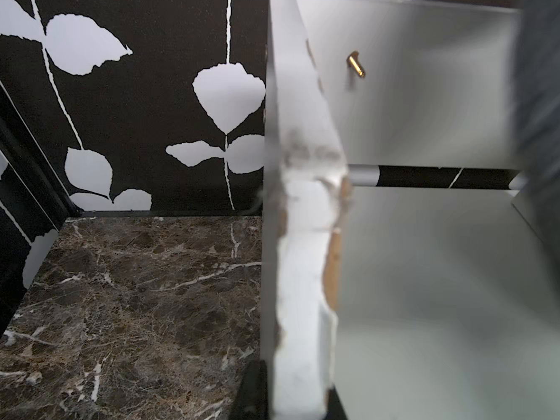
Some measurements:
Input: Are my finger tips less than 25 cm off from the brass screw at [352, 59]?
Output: Yep.
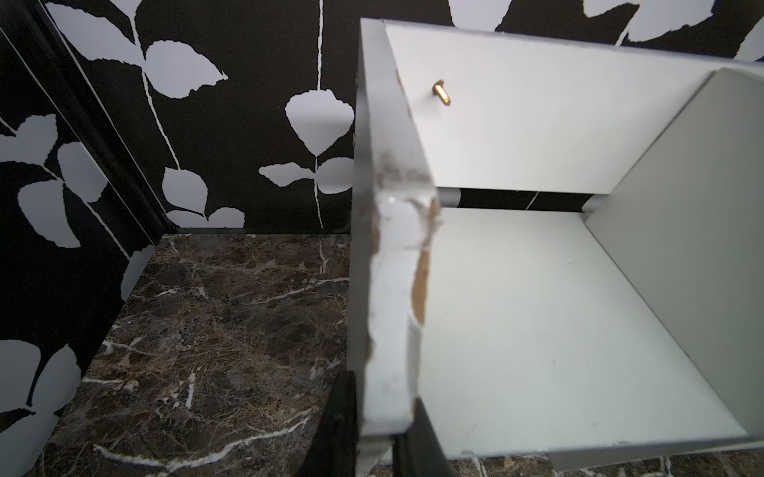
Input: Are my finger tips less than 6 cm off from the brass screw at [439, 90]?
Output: Nope.
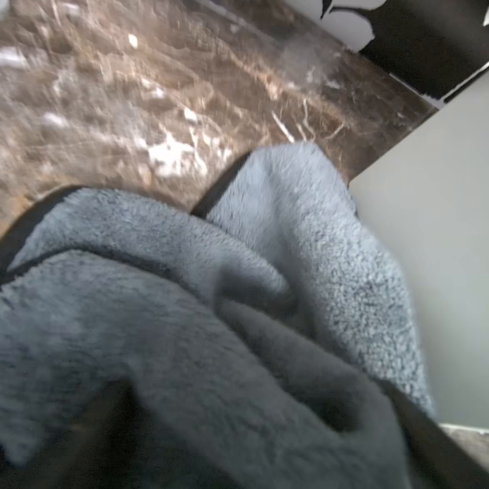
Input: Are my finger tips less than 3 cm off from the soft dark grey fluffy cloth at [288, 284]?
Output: Nope.
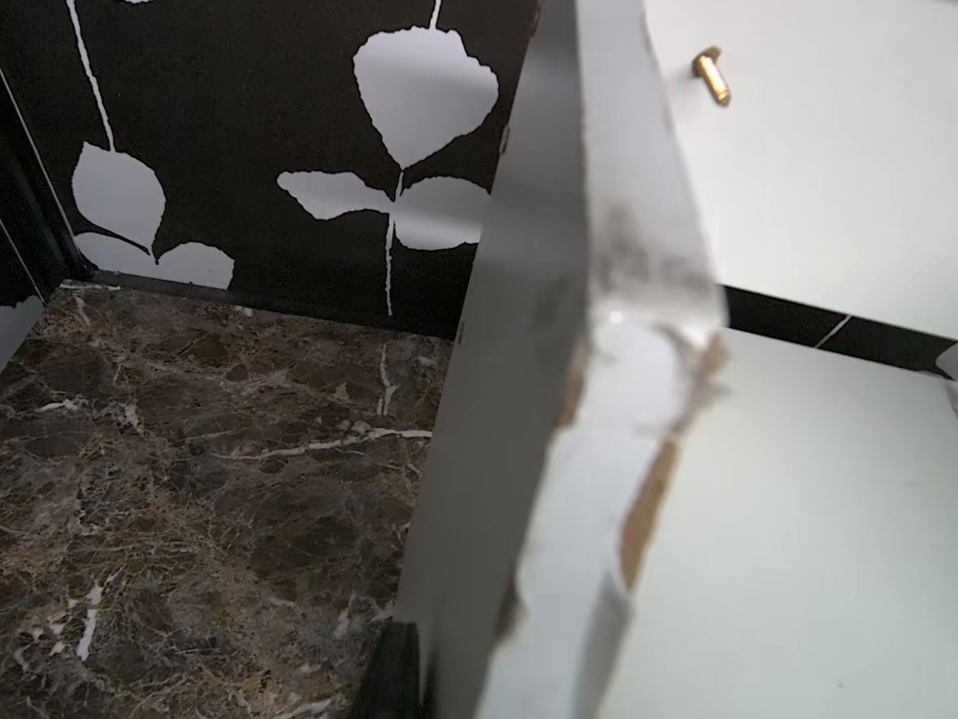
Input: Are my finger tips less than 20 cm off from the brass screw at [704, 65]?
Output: Yep.
